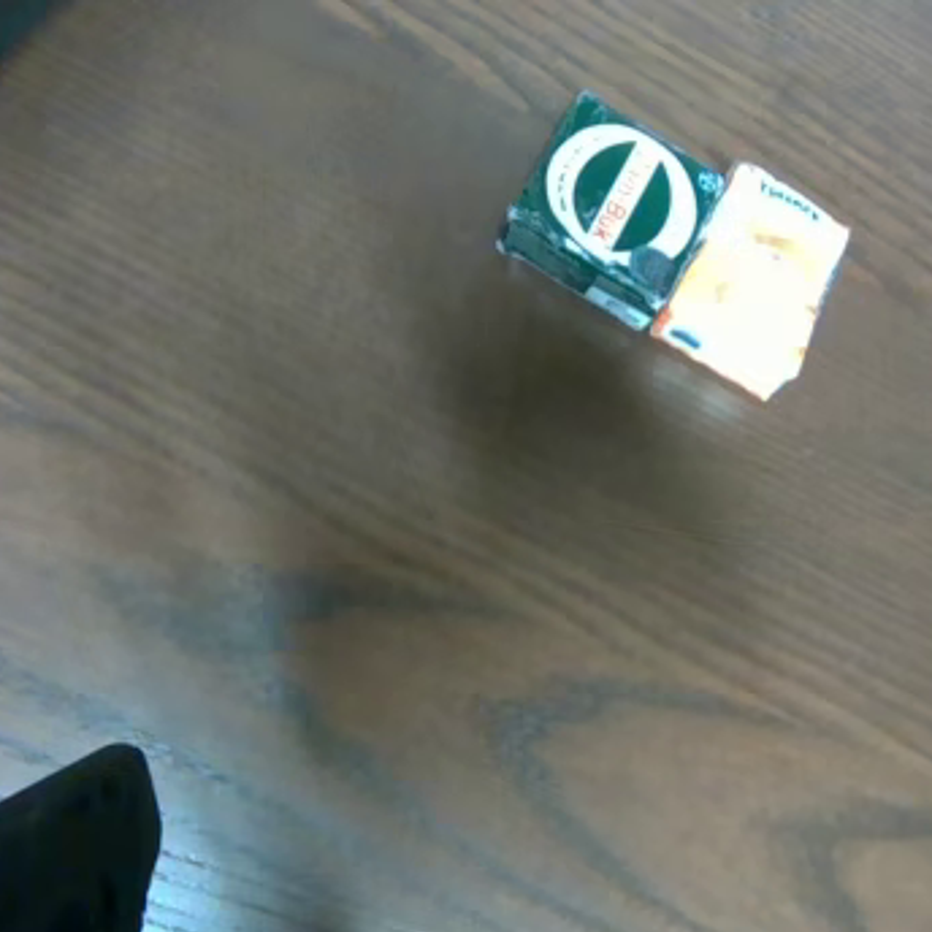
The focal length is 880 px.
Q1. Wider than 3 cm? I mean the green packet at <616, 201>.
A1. yes

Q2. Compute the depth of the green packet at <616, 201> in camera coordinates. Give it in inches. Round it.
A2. approximately 12 in

